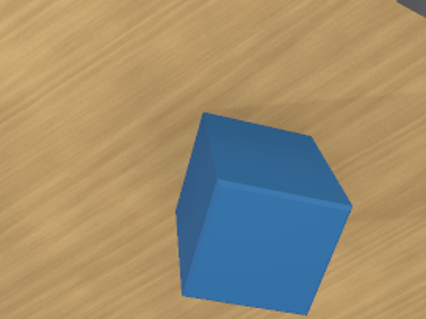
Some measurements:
The surface at (219, 152) has a depth from the camera of 17.8 centimeters.
The 3D distance between the block @ (257, 216) and the surface at (143, 210) comes to 6.7 centimeters.
Of the block @ (257, 216) and the surface at (396, 282), the one farther from the camera is the surface at (396, 282).
